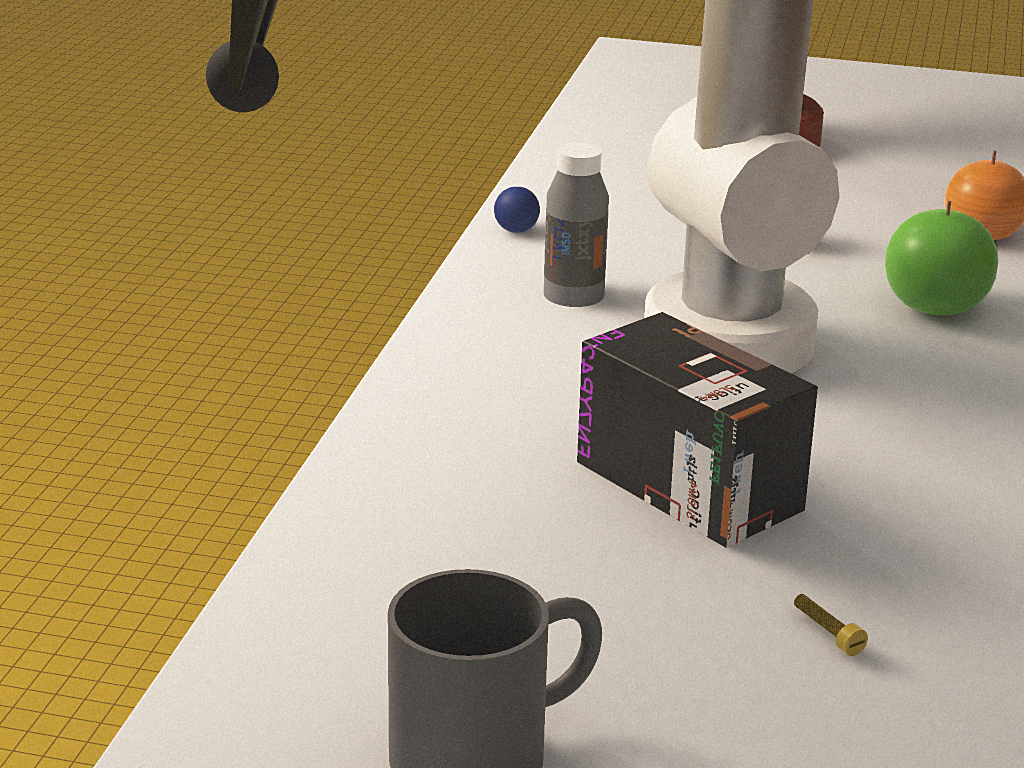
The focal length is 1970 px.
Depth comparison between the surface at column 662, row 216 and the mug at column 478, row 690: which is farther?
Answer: surface at column 662, row 216
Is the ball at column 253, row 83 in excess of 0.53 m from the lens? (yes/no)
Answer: Yes
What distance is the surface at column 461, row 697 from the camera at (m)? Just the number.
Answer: 0.864
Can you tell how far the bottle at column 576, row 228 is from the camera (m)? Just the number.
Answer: 1.341
